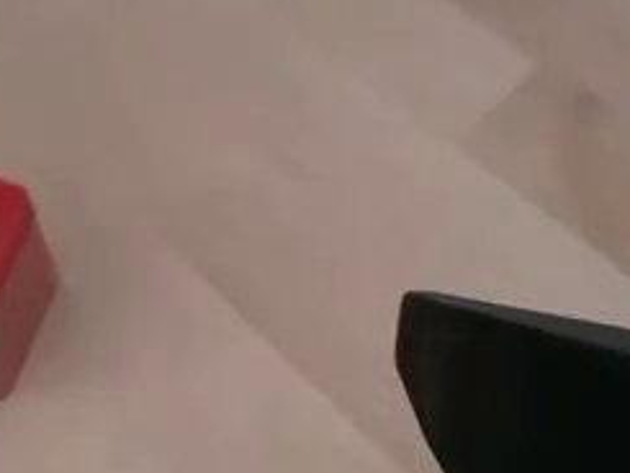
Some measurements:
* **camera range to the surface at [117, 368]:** 24.7 cm
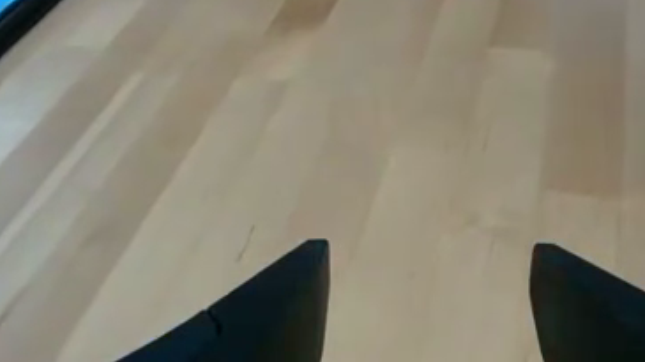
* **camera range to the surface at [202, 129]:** 42.1 cm
